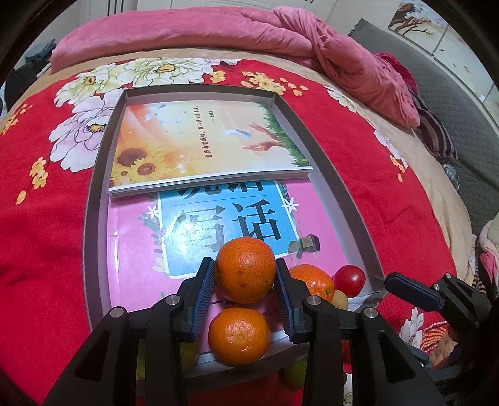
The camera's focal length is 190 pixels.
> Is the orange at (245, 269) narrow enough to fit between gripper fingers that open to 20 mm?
Nope
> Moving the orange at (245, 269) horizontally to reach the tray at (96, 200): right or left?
Left
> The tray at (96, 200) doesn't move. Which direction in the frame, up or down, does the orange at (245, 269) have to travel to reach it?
Up
